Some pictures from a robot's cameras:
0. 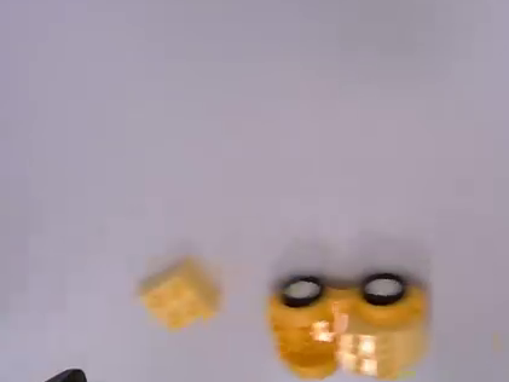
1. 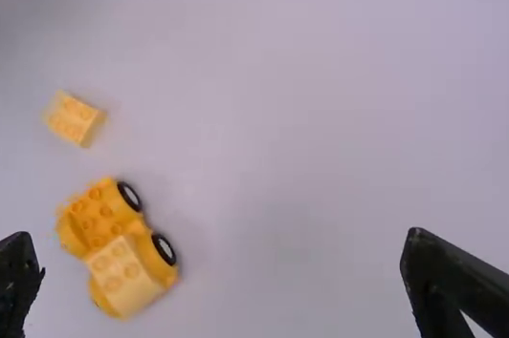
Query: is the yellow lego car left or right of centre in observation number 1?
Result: left
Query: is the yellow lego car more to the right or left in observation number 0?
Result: right
